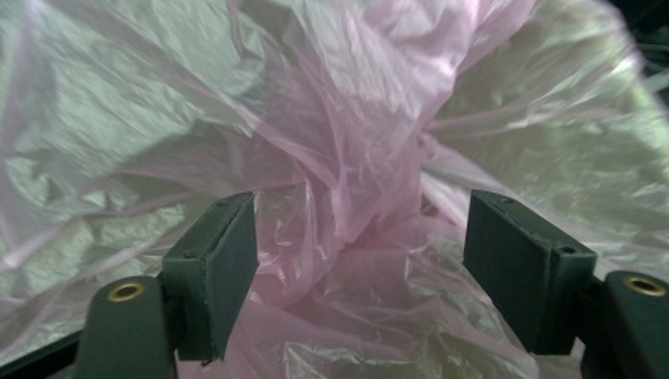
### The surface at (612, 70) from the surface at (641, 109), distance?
15 millimeters.

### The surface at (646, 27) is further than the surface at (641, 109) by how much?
1364 millimeters.

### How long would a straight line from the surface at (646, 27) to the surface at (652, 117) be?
1966 millimeters.

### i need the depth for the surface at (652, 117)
107 millimeters.

